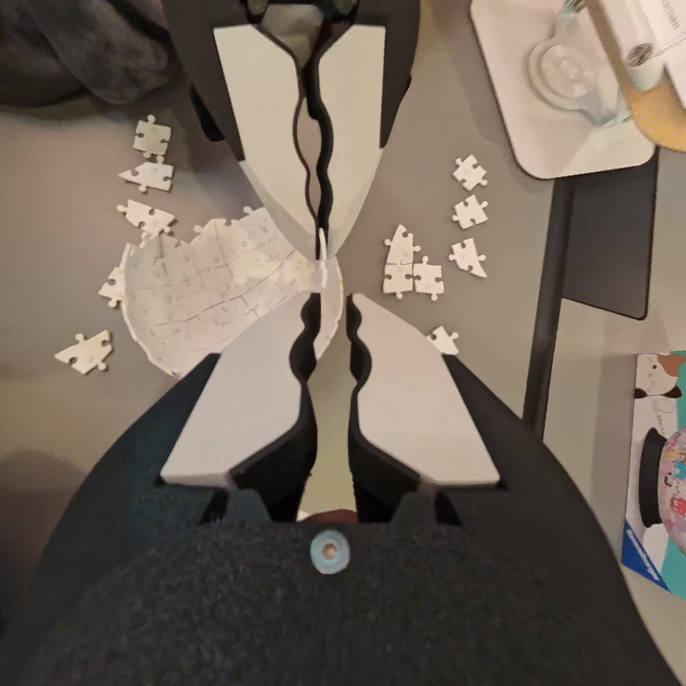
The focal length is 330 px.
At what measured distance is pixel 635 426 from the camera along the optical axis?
1.046 feet

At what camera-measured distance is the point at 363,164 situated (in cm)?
13.9

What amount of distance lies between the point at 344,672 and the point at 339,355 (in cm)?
24.7

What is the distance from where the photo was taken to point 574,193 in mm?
340

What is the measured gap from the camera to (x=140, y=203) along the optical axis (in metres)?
0.27

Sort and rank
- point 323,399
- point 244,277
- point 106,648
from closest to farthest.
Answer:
point 106,648
point 244,277
point 323,399

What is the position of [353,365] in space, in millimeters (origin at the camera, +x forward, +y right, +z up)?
(110, 4, -7)

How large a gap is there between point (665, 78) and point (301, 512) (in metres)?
0.39

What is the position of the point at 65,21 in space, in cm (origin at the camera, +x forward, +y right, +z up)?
(18.7, -17.3, 20.1)

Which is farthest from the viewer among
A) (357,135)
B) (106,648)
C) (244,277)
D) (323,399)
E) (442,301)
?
(442,301)

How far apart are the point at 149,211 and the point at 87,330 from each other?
0.360 feet

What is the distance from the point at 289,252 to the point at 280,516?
204 mm

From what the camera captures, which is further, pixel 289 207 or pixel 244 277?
pixel 244 277

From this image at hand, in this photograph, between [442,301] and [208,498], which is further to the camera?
[442,301]

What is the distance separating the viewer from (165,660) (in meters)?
0.04

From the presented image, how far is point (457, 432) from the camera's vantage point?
7.4 cm

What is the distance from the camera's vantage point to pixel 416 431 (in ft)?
0.24

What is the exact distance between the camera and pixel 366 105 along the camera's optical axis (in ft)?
0.42

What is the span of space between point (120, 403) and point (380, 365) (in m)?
0.25

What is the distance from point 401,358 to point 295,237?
8.9cm

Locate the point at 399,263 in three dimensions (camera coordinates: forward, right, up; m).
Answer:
(0.301, 0.052, 0.075)

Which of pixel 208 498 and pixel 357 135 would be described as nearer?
pixel 208 498

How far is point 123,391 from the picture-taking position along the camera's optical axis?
25.6 centimetres
